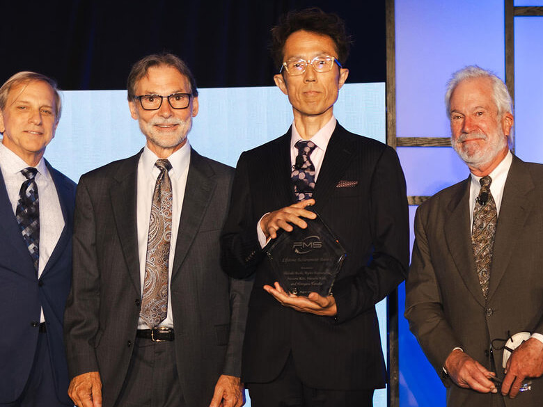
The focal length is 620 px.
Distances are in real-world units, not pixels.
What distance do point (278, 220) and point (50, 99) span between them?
57.1 inches

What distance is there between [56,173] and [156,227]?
0.79 m

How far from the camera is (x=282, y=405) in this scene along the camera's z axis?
2171 millimetres

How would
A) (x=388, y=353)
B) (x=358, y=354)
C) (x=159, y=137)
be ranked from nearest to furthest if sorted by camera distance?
1. (x=358, y=354)
2. (x=159, y=137)
3. (x=388, y=353)

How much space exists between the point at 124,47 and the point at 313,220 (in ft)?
8.74

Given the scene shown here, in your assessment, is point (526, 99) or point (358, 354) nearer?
point (358, 354)

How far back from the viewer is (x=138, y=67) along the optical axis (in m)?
2.74

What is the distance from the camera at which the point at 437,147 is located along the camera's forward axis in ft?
14.2

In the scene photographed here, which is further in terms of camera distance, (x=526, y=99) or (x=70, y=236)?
(x=526, y=99)

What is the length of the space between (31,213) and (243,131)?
6.18 ft

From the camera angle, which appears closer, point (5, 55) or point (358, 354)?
point (358, 354)

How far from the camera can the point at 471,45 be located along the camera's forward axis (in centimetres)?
438

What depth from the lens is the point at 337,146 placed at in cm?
237

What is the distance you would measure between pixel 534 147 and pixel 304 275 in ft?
9.43

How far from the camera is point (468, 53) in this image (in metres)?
4.38

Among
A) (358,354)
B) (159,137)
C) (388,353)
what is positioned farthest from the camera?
(388,353)

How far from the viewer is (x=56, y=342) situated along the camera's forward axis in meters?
2.73

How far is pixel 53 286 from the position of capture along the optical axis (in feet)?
8.97

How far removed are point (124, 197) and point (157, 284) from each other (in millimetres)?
409

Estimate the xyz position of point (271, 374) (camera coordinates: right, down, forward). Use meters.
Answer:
(0.00, 0.60, 2.19)

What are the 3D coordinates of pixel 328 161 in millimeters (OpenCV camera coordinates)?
(211, -158, 2335)

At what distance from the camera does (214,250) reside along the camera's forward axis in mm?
2589

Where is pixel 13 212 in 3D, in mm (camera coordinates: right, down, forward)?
(-1137, 40, 2715)
